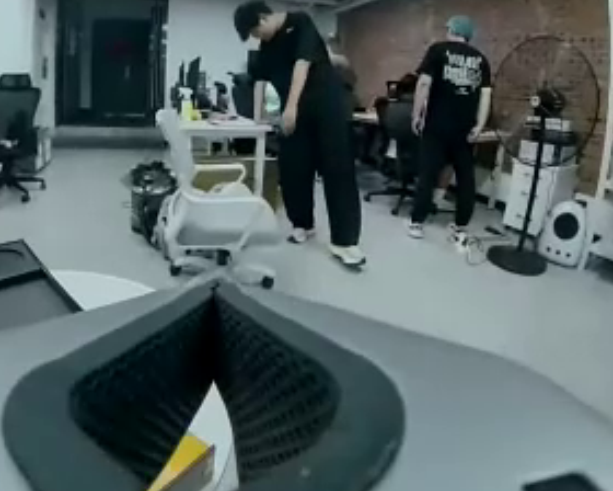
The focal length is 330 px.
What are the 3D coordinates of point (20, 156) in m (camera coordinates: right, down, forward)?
(-2.313, -0.558, 2.021)

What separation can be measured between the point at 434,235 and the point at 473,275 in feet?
1.802

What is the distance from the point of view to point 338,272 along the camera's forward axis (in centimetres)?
204.7

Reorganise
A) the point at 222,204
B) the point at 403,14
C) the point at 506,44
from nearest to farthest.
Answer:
1. the point at 222,204
2. the point at 506,44
3. the point at 403,14

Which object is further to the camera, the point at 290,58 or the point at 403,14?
the point at 403,14

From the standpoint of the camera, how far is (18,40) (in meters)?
2.204

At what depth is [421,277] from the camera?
6.770ft

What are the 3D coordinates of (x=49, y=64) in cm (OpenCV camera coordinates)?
(-367.9, -238.4, 331.4)

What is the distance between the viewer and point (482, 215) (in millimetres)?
3014

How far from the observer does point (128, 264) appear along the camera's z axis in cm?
178.4

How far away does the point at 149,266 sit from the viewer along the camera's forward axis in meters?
1.811

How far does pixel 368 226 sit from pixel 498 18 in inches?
95.62

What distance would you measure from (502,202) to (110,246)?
3.363m

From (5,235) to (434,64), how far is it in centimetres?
314.0

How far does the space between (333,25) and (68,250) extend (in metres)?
5.184

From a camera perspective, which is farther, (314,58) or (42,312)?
(314,58)

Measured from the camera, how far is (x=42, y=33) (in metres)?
2.867

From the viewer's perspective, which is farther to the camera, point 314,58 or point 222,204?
point 314,58

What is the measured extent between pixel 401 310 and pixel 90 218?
213.1cm

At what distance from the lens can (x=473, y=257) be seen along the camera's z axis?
7.545 feet

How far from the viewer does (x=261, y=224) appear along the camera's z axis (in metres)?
1.349

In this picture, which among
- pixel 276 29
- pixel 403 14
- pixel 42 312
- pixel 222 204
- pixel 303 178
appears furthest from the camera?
pixel 403 14

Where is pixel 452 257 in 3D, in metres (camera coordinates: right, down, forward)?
(0.959, 0.113, 2.296)
